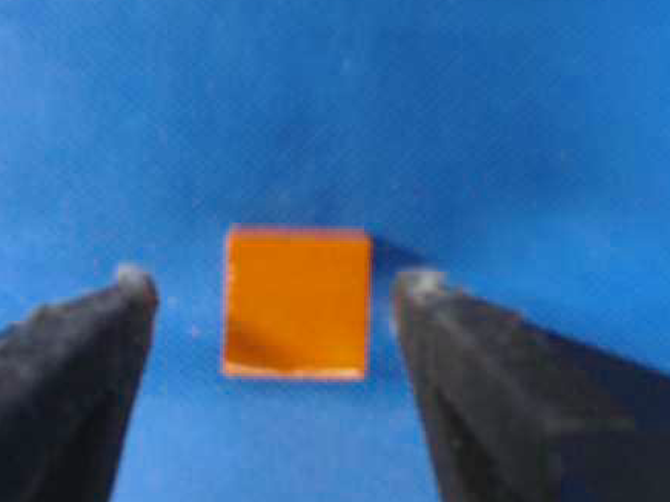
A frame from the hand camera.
Which one is more distant from the lens: the block located at (298, 301) or the surface at (572, 284)? Answer: The surface at (572, 284)
What's the distance from my viewpoint to the surface at (179, 383)? Answer: 20.0 centimeters
Checking: how far is the surface at (451, 212) from the surface at (268, 272)? Answer: 4.4 centimeters
What's the as-the-crow-flies distance from the surface at (223, 252) to the surface at (540, 280)? Answer: 6.4 centimeters
camera to the surface at (540, 280) distance pls Answer: 20.3 centimeters
